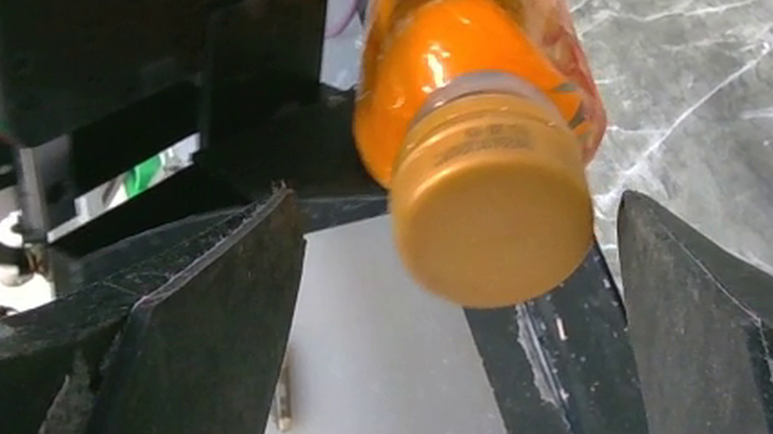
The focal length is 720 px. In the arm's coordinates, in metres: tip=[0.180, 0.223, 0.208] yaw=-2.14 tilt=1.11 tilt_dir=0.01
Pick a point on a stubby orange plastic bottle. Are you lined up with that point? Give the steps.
Stubby orange plastic bottle: pixel (478, 106)
Where the gripper would land if lowered vertically: (459, 204)
Error right in the picture ≈ 0.010 m
Error up in the picture ≈ 0.020 m
Picture right, in the arm's axes = (cos(yaw), sin(yaw)) = (cos(-2.14), sin(-2.14)) = (-0.539, -0.842)
Picture up, in the arm's axes = (-sin(yaw), cos(yaw)) = (0.842, -0.539)
Move = error right × picture right + error up × picture up = 0.010 × (-0.539, -0.842) + 0.020 × (0.842, -0.539) = (0.011, -0.019) m
Goal = tip + move = (0.180, 0.223) + (0.011, -0.019) = (0.191, 0.204) m
Length of the move = √(0.011² + (-0.019)²) = 0.022 m
Lined up (within 0.02 m)? 0.022 ≥ 0.02, so no
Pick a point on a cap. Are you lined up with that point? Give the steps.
Cap: pixel (490, 202)
Where the gripper would land if lowered vertically: (459, 204)
Error right in the picture ≈ 0.016 m
Error up in the picture ≈ 0.002 m
Picture right, in the arm's axes = (cos(yaw), sin(yaw)) = (cos(-2.14), sin(-2.14)) = (-0.539, -0.842)
Picture up, in the arm's axes = (-sin(yaw), cos(yaw)) = (0.842, -0.539)
Move = error right × picture right + error up × picture up = 0.016 × (-0.539, -0.842) + 0.002 × (0.842, -0.539) = (-0.007, -0.015) m
Goal = tip + move = (0.180, 0.223) + (-0.007, -0.015) = (0.173, 0.208) m
Length of the move = √((-0.007)² + (-0.015)²) = 0.017 m
Lined up (within 0.02 m)? 0.017 < 0.02, so yes
